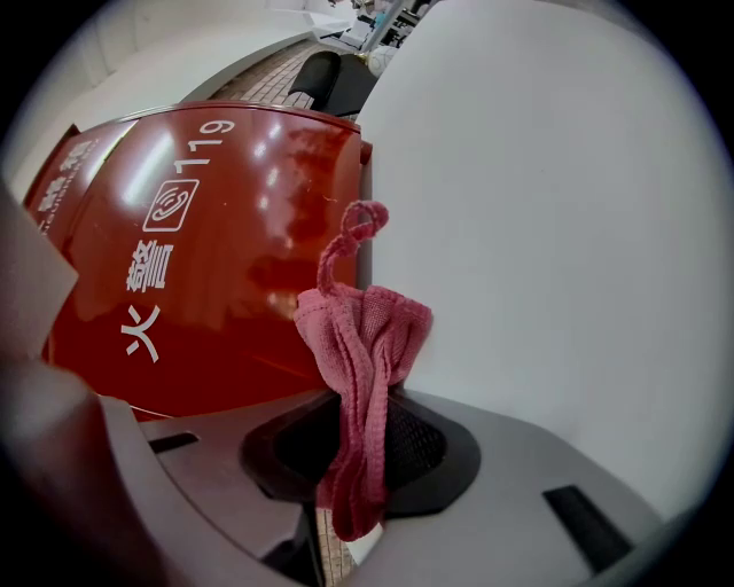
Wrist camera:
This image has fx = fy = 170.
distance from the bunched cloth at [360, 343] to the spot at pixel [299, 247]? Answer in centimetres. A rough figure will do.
Straight-line distance, the bunched cloth at [360, 343] to the spot at pixel [299, 247]: 8 cm.
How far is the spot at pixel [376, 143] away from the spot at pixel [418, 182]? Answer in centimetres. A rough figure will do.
The distance separating the spot at pixel [376, 143] and the spot at pixel [418, 182] is roughly 13 cm.
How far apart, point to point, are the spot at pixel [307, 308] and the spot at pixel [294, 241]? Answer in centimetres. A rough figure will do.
The spot at pixel [307, 308] and the spot at pixel [294, 241] sit about 5 cm from each other.
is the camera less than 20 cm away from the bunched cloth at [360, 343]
yes
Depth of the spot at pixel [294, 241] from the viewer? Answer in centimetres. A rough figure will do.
The z-distance from the camera to the spot at pixel [294, 241] is 11 cm.
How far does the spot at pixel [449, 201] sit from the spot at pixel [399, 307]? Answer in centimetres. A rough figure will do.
The distance of the spot at pixel [399, 307] from the spot at pixel [449, 201] is about 7 cm.
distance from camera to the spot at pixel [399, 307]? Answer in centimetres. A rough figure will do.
The estimated depth of the spot at pixel [399, 307] from the camera is 10 cm.
